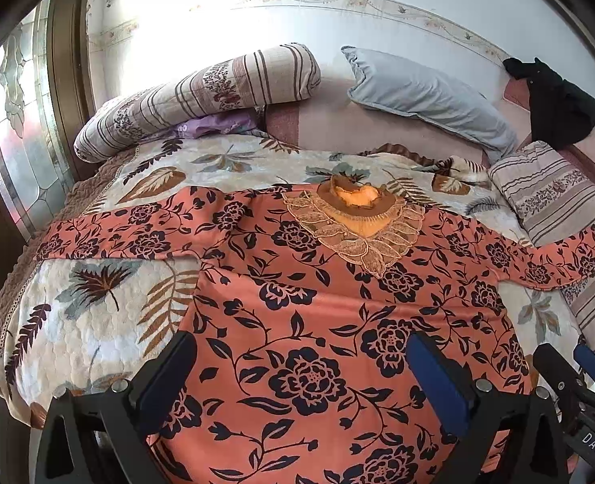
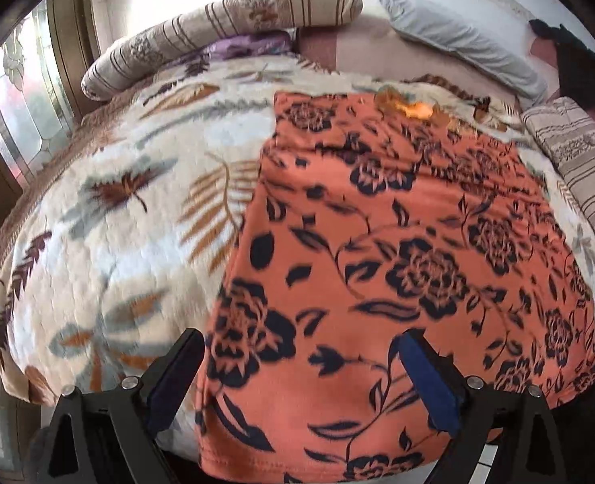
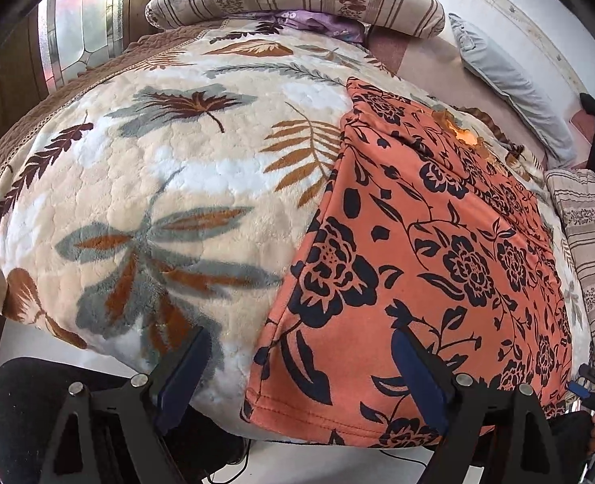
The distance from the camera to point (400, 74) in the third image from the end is 50.1 cm.
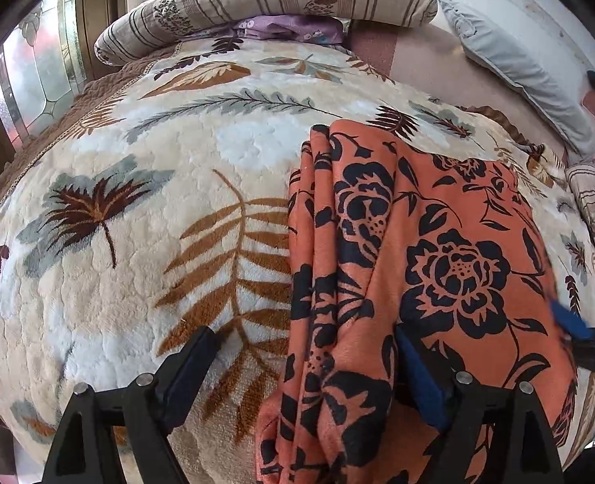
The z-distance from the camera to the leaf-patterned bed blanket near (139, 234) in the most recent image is 14.0 cm.
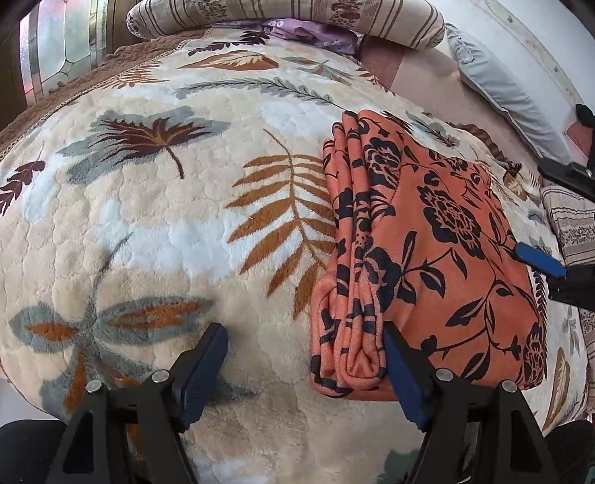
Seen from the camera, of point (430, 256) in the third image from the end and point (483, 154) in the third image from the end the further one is point (483, 154) in the third image from the end.
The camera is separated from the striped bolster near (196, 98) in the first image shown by 48.6 cm.
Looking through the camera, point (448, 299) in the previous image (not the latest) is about 10.2 cm away.
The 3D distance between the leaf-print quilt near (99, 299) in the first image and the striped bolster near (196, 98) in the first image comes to 48.2 cm.
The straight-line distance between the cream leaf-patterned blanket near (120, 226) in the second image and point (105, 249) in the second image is 2.8 cm.
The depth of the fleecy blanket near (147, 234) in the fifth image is 12.9 cm.
